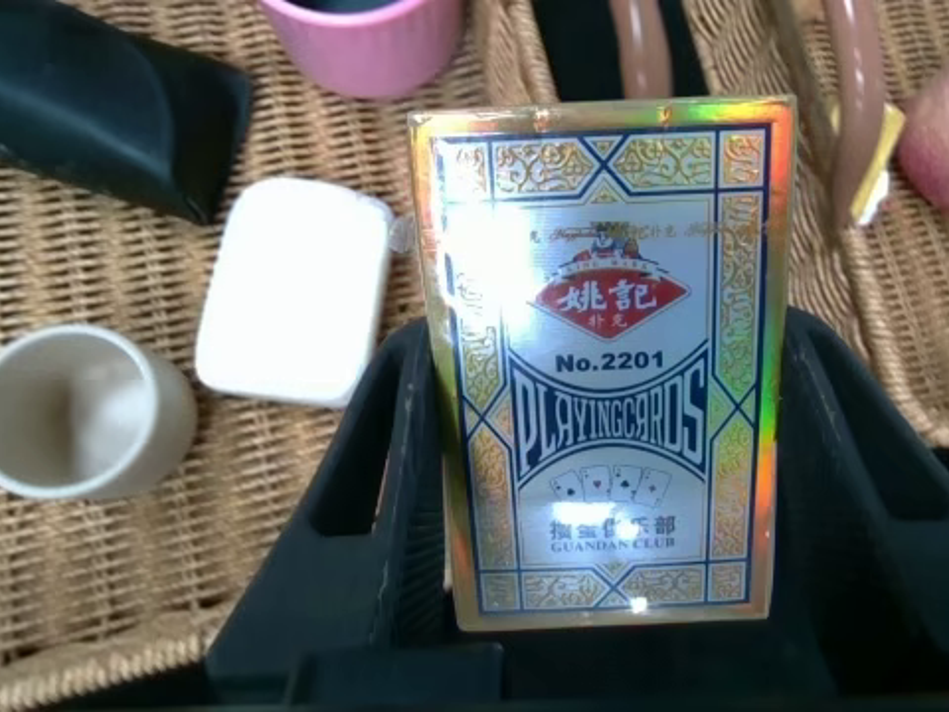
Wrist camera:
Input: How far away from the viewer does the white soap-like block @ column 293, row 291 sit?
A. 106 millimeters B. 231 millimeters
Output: B.
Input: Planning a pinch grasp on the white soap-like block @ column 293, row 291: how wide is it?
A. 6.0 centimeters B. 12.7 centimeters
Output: A.
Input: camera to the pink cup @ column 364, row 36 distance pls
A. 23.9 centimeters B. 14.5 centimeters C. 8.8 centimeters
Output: A.
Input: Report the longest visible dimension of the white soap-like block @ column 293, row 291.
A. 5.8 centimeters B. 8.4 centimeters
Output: B.
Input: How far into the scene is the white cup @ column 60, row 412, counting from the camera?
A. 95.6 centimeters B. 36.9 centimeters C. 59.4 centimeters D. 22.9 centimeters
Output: D.
